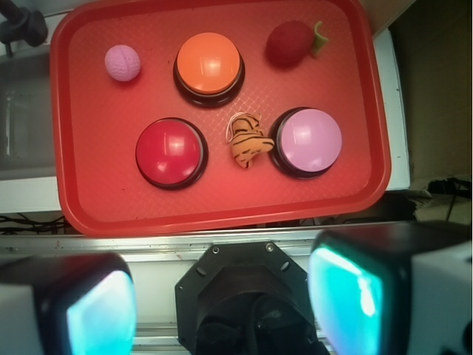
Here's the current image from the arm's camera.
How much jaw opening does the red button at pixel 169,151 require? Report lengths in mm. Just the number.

85

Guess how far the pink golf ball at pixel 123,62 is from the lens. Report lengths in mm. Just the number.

281

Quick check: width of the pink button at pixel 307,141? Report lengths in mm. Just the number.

73

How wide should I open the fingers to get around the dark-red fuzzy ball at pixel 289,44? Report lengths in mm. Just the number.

60

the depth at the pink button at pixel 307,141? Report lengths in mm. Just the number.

280

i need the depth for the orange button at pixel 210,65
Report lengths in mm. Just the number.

279

